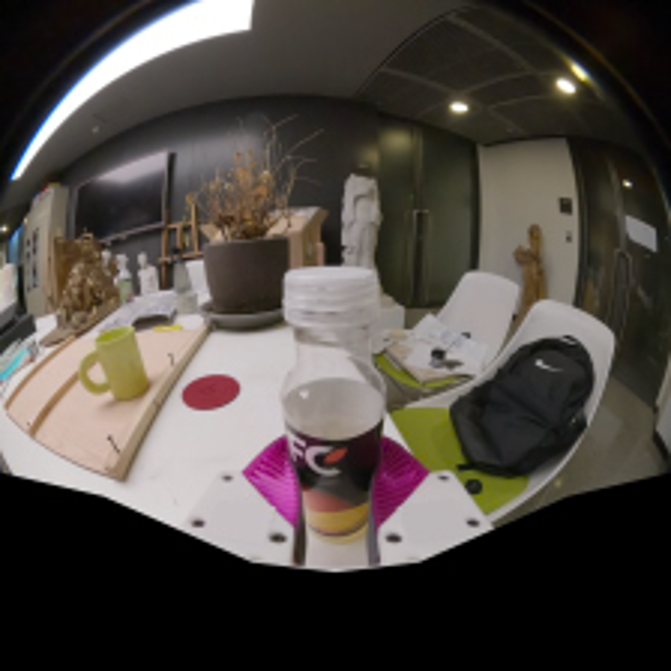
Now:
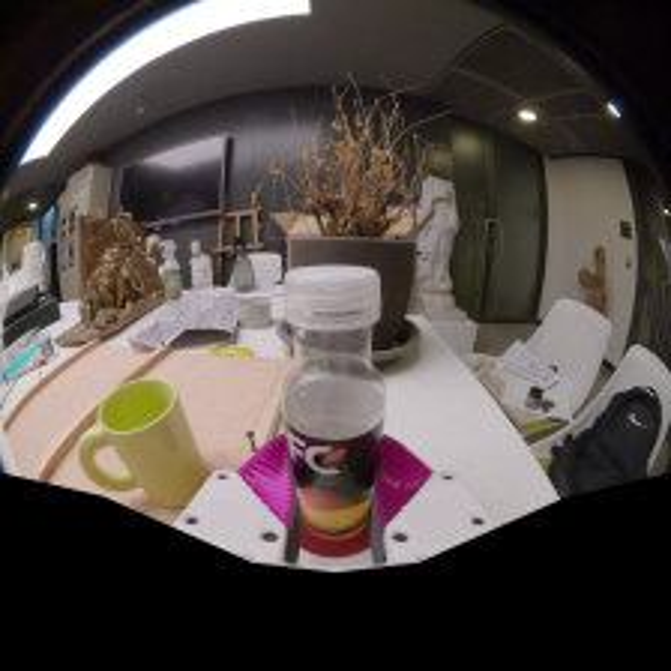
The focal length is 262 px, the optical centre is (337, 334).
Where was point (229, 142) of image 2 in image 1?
[171, 156]
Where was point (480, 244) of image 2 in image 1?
[409, 234]
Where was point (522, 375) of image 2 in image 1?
[433, 343]
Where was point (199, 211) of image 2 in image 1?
[144, 224]
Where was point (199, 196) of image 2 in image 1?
[144, 210]
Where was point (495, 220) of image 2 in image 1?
[424, 210]
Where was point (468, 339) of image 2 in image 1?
[398, 322]
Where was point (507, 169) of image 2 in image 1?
[437, 160]
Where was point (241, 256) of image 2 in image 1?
[179, 264]
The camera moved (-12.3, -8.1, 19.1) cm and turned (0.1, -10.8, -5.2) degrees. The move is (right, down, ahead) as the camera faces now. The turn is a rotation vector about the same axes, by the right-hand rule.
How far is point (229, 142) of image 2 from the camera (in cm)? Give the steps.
Same point in image 1: (171, 156)
Lens distortion: too large to triangulate
Depth ≈ 195.6 cm
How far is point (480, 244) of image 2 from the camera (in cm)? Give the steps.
Same point in image 1: (409, 234)
Lens distortion: too large to triangulate
Depth ≈ 268.6 cm
